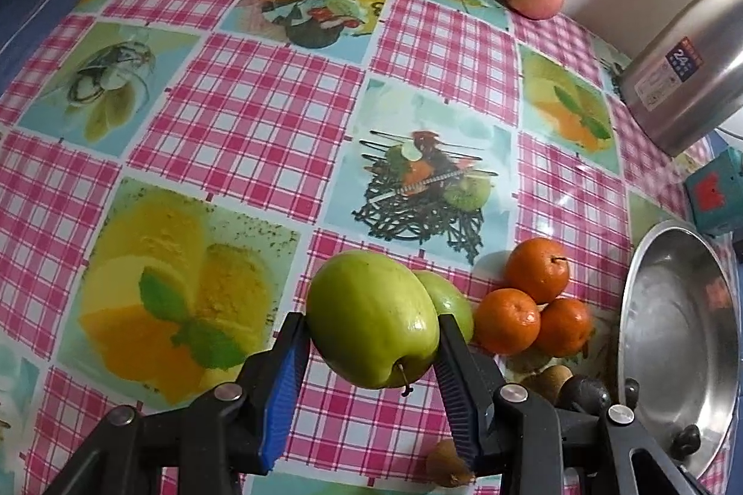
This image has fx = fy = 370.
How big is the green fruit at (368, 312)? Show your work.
Actual span ~ 4.3 cm
Opposite edges: (345, 251), (397, 386)
Span in the image = sqrt((397 - 345)**2 + (386 - 251)**2) = 145 px
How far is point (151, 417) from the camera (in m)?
0.069
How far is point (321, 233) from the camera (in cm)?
20.3
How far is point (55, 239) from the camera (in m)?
0.162
